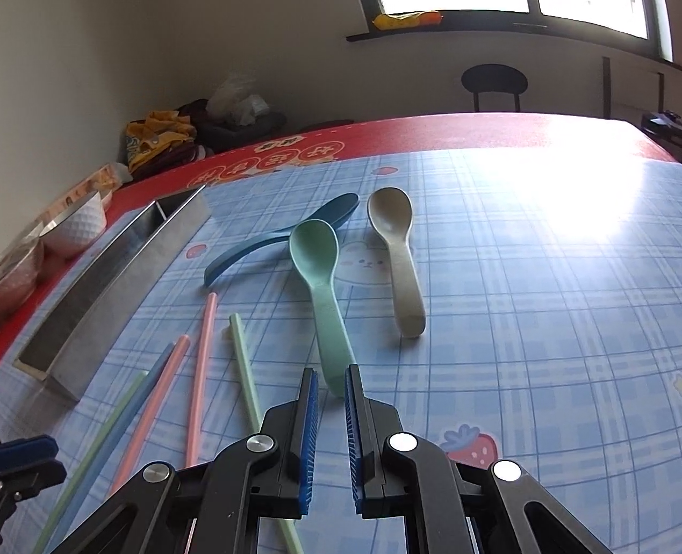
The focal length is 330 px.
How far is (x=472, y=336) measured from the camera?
0.17 metres

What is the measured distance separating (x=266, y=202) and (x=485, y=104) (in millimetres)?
1077

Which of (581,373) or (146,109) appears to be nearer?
(581,373)

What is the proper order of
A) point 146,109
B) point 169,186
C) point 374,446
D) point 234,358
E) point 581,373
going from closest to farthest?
1. point 374,446
2. point 581,373
3. point 234,358
4. point 169,186
5. point 146,109

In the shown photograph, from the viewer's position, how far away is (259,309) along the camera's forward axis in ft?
0.73

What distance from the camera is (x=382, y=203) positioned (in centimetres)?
26.7

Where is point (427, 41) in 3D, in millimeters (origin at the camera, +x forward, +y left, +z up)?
(965, -323, 871)

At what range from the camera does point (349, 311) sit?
20.3cm

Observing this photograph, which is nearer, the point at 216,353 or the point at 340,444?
the point at 340,444

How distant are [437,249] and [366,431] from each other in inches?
6.81

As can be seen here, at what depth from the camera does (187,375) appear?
18.9 cm

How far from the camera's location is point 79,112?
722 millimetres

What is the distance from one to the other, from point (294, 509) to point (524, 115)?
0.63 meters

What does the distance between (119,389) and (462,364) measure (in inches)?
8.90

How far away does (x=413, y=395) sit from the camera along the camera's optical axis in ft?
0.49

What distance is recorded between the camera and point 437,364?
15.9cm

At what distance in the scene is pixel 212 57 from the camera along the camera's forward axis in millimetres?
1099

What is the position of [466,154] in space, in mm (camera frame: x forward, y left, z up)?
(361, -150, 149)

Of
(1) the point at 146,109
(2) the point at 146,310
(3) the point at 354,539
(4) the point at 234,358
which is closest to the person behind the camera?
(3) the point at 354,539

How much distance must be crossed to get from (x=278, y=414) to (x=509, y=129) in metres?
0.50

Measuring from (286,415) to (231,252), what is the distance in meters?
0.19

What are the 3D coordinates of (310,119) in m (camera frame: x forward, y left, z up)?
(1.240, 0.118, 0.644)

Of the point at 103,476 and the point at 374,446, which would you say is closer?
the point at 374,446
